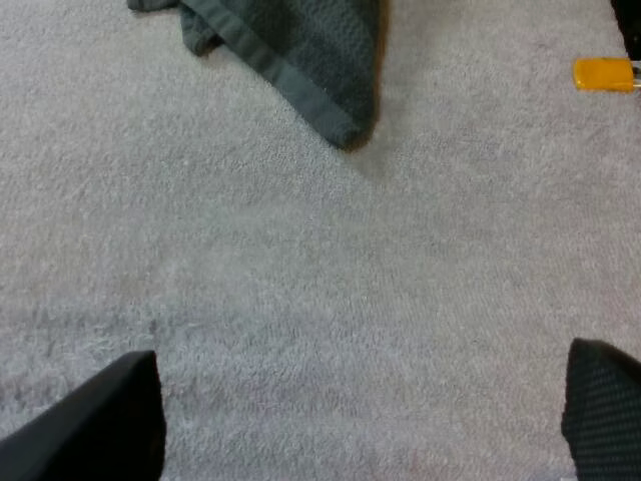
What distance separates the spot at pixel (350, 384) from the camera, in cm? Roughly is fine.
28 centimeters or so.
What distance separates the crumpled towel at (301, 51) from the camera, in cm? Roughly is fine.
40 centimeters or so.
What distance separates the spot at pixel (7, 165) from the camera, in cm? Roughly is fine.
39 centimeters or so.
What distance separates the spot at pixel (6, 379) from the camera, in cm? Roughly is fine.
30 centimeters or so.
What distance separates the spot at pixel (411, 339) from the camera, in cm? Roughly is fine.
29 centimeters or so.
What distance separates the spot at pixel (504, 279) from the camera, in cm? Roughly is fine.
31 centimeters or so.
